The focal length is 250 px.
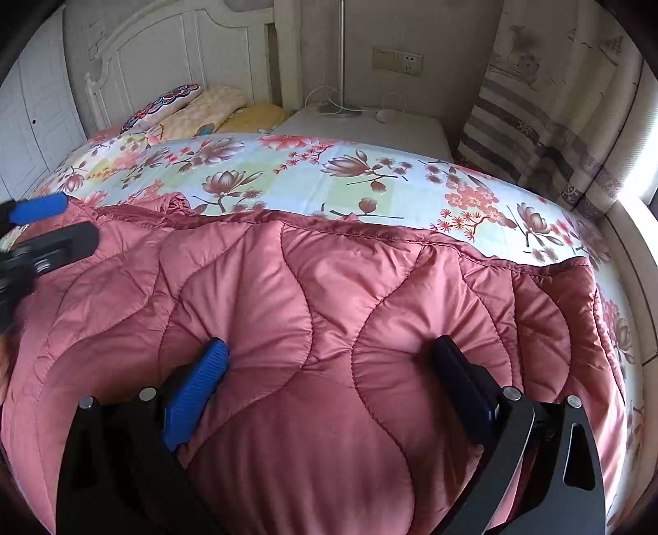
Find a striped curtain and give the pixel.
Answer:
[547,123]

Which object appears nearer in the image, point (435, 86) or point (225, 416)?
point (225, 416)

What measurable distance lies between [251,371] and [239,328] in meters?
0.024

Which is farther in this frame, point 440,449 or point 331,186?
point 331,186

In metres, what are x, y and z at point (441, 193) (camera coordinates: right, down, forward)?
(0.115, -0.080, 0.237)

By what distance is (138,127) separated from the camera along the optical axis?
58.1 centimetres

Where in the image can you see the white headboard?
[172,45]

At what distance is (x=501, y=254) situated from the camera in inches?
7.53

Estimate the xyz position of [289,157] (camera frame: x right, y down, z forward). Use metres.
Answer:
(-0.049, -0.134, 0.275)

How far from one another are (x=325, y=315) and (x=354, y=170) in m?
0.188

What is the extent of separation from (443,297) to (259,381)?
0.103 meters

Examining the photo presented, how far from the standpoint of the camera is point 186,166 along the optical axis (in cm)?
28.1

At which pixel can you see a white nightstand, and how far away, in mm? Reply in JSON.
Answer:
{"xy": [362, 123], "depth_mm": 708}

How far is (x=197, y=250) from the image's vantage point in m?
0.147

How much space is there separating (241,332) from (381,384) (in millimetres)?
72

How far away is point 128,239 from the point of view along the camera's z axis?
157 millimetres

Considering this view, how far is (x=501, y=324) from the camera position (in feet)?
0.402

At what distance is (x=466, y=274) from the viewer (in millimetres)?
141

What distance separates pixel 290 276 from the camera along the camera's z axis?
0.136 m

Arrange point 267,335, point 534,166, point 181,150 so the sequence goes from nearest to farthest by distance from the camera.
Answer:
point 267,335
point 181,150
point 534,166
